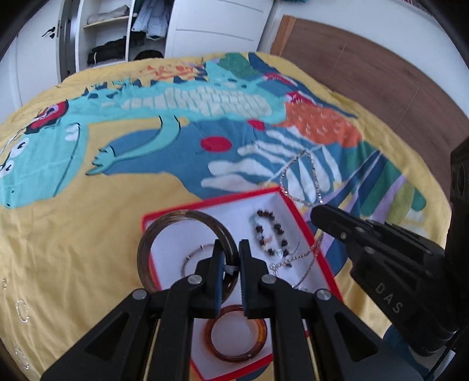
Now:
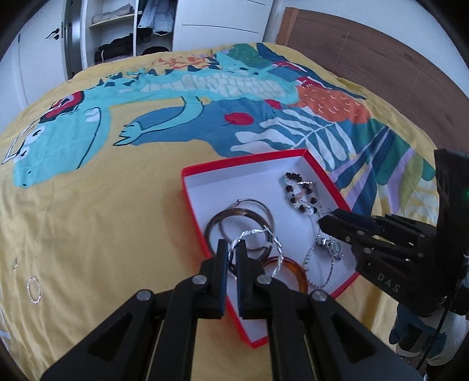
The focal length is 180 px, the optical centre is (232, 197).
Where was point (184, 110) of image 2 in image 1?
[160, 133]
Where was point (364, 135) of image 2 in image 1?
[352, 160]
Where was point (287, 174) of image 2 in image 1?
[259, 213]
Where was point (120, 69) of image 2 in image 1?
[107, 76]
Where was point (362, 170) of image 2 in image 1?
[346, 201]
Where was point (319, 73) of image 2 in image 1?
[310, 87]
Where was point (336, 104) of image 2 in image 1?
[325, 124]
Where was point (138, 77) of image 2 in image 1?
[122, 89]
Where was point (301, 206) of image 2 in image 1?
[270, 249]
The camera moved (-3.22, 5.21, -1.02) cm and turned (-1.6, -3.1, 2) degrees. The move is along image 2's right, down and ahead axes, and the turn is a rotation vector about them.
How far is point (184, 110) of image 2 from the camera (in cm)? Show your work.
In image 1: (160, 133)
Lens distortion: too large to triangulate
Estimated depth ≈ 34.3 cm
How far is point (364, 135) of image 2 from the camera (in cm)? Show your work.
In image 1: (352, 160)
Lens distortion: too large to triangulate
Estimated depth ≈ 36.8 cm
